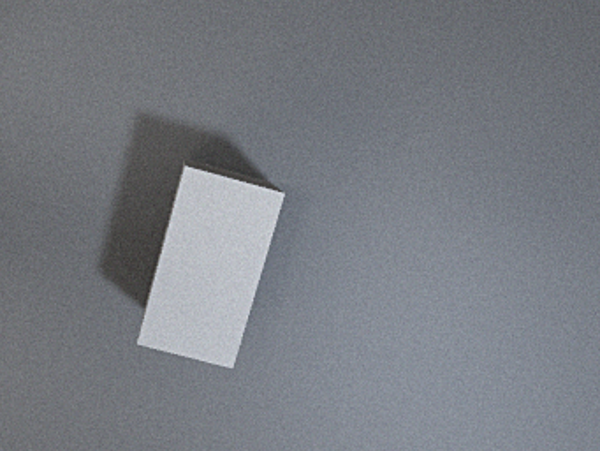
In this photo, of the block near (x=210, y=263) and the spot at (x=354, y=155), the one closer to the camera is the block near (x=210, y=263).
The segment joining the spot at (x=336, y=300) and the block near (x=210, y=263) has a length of 103 mm.
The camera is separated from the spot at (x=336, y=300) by 406 mm.
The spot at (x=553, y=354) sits 433 mm from the camera.
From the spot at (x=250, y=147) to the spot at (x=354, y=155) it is 58 mm.
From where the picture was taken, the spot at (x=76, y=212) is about 374 mm away.
